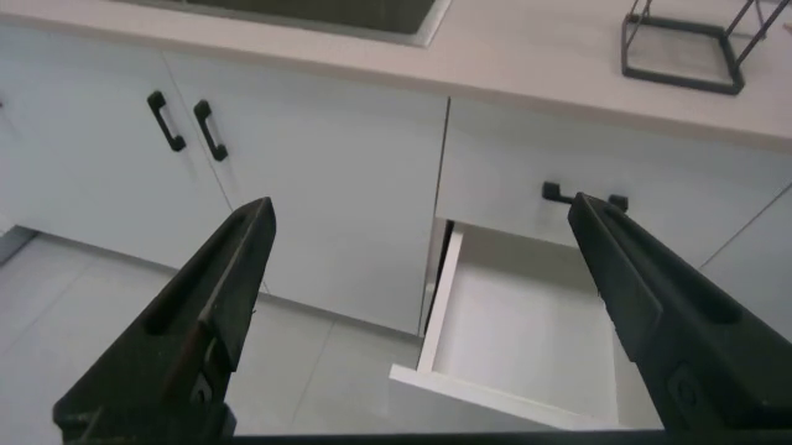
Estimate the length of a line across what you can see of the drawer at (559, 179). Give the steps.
Physical size ~ 37.6 cm
Endpoints: (444, 160), (757, 213)
Size in the image = sqrt((757 - 444)**2 + (213 - 160)**2) = 317 px
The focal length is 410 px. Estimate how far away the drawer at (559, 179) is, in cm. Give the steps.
Depth = focal length * physical size / size in the image = 410 * 37.6 / 317 = 48.6 cm
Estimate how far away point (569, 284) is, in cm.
75.7
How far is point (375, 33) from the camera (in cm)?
49.9
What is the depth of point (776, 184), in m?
0.43
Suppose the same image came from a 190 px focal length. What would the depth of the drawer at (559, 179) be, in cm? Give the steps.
Depth = focal length * physical size / size in the image = 190 * 37.6 / 317 = 22.5 cm
